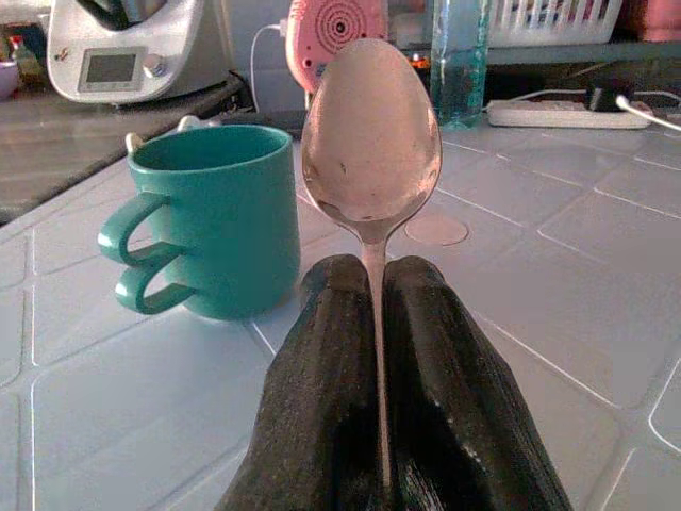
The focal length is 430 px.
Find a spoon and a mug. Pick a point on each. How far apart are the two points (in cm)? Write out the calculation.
Spoon: at (372, 138), depth ≈ 12.4 cm
Mug: at (217, 217), depth ≈ 18.8 cm
Offset in the image plane ≈ 6.5 cm
Depth offset = 18.8 − 12.4 = 6.4 cm
Straight-line distance = √(offset in the image plane² + depth offset²) = √(6.5² + 6.4²) = 9.1 cm
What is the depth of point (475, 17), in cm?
47.9
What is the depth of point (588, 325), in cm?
22.6
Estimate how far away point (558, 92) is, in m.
0.570
